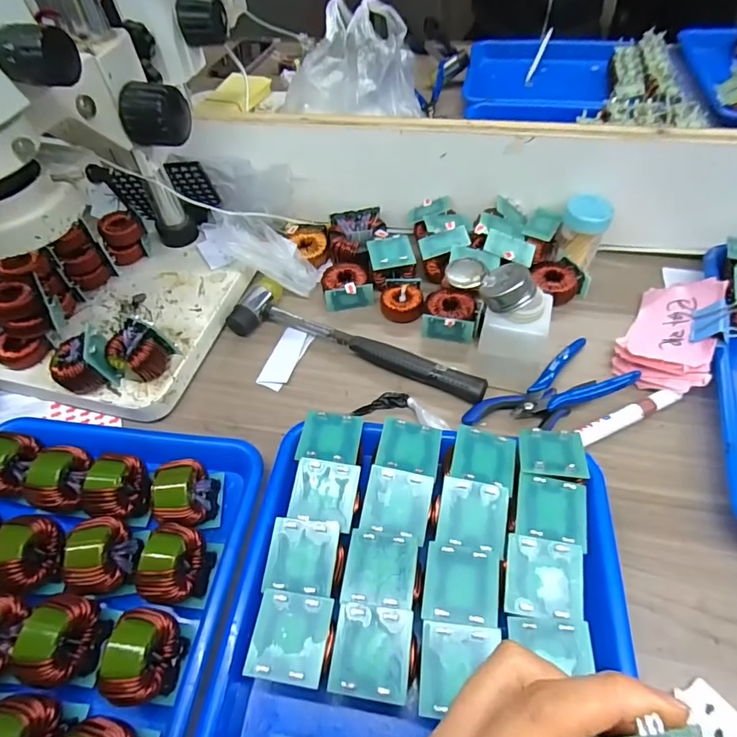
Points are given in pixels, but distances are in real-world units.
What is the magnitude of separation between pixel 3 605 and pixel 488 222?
513mm

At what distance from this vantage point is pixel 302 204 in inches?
22.46

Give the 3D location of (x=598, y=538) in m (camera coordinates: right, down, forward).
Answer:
(0.157, 0.116, 0.320)

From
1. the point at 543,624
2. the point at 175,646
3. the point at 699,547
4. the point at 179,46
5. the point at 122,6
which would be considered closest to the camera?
the point at 543,624

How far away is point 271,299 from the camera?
0.507 metres

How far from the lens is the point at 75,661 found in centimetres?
30.2

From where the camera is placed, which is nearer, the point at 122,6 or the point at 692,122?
the point at 122,6

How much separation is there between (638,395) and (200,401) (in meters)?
0.402

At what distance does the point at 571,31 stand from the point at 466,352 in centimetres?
107.2

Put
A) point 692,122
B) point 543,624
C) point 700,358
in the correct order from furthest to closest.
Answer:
1. point 692,122
2. point 700,358
3. point 543,624

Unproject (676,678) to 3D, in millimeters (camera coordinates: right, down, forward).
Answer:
(193, 194, 295)

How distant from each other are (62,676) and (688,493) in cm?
45.4

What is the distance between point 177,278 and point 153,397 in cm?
15.9

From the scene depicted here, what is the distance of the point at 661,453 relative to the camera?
0.389m

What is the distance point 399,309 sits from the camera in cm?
48.0

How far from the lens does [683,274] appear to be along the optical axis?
498mm

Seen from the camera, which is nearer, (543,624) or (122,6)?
(543,624)

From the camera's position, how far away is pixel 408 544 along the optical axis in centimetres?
30.8

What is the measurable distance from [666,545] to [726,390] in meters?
0.145

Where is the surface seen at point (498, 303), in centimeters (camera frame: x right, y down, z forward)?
(10.2, -5.1, 37.2)

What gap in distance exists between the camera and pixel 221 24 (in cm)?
54.5

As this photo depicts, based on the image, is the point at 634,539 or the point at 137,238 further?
the point at 137,238

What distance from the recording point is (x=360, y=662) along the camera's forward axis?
0.888 feet
